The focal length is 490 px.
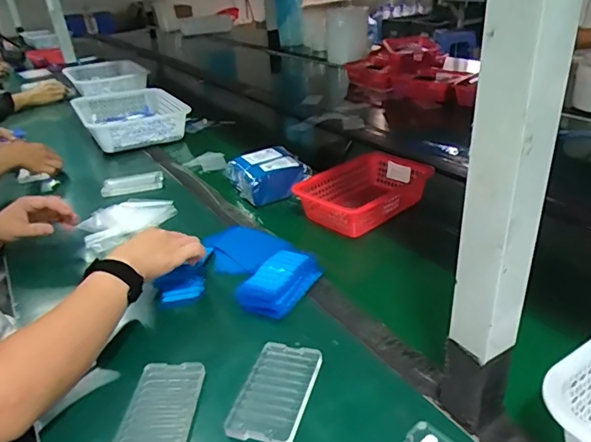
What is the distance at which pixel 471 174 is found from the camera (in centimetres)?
36.7

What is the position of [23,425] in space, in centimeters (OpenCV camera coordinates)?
(-25.5, 19.2, 46.1)

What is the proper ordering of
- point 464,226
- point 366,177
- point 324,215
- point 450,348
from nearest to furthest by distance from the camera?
point 464,226, point 450,348, point 324,215, point 366,177

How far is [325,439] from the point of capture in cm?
47.5

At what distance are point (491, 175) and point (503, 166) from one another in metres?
0.01

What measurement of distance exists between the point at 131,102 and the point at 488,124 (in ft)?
4.46

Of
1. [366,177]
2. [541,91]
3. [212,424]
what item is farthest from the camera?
[366,177]

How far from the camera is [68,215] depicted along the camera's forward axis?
0.79 m

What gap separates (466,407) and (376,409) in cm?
9.2

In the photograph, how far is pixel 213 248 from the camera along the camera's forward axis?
77.3 cm

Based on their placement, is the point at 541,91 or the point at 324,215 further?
the point at 324,215

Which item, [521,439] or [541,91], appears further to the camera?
[521,439]

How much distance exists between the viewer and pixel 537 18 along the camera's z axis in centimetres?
28.9

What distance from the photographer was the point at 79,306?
0.51 meters

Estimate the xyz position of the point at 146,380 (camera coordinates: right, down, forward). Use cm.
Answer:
(-16.3, 17.5, 53.8)

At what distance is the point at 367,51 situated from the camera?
1.97 meters

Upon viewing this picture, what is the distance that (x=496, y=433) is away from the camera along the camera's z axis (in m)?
0.46

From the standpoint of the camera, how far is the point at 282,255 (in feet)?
2.33

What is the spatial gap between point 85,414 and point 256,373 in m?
0.19

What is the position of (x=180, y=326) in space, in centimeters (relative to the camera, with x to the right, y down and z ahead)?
(-15.4, 14.1, 65.7)

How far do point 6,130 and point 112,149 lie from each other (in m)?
0.23

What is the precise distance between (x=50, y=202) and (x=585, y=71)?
49.61 inches

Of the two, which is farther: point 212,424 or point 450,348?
point 212,424
